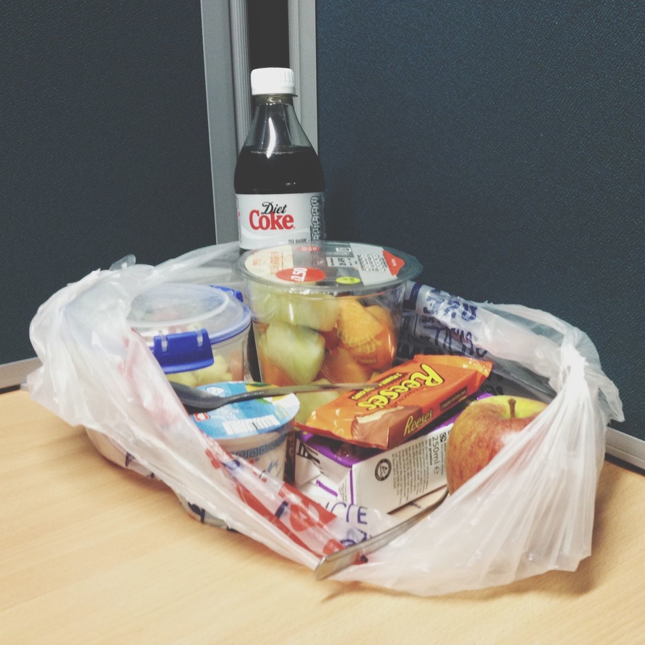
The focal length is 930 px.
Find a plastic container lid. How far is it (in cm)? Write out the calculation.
Position in the image: (329, 267)
Endpoints: (236, 266), (422, 267)
Span in the image = sqrt((422 - 236)^2 + (267 - 266)^2) = 186 px
Physical span: about 12.8 cm
Distance from the camera = focal length * physical span / span in the image = 930 * 12.8 / 186 = 64.0 cm
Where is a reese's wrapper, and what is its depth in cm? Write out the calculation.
Position in the image: (399, 401)
Endpoints: (308, 430), (492, 363)
Span in the image = sqrt((492 - 308)^2 + (430 - 363)^2) = 196 px
Physical span: about 12.0 cm
Distance from the camera = focal length * physical span / span in the image = 930 * 12.0 / 196 = 56.9 cm
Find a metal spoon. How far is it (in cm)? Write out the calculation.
Position in the image: (269, 391)
Endpoints: (180, 400), (373, 385)
Span in the image = sqrt((373 - 180)^2 + (400 - 385)^2) = 194 px
Physical span: about 11.6 cm
Distance from the camera = focal length * physical span / span in the image = 930 * 11.6 / 194 = 55.6 cm
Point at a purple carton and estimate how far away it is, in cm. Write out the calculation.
Position in the image: (376, 465)
Endpoints: (295, 477), (444, 458)
Span in the image = sqrt((444 - 295)^2 + (477 - 458)^2) = 150 px
Physical span: about 8.9 cm
Distance from the camera = focal length * physical span / span in the image = 930 * 8.9 / 150 = 55.2 cm
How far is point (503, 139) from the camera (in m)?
0.627
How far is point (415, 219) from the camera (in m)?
0.712
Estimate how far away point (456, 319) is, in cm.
63.5
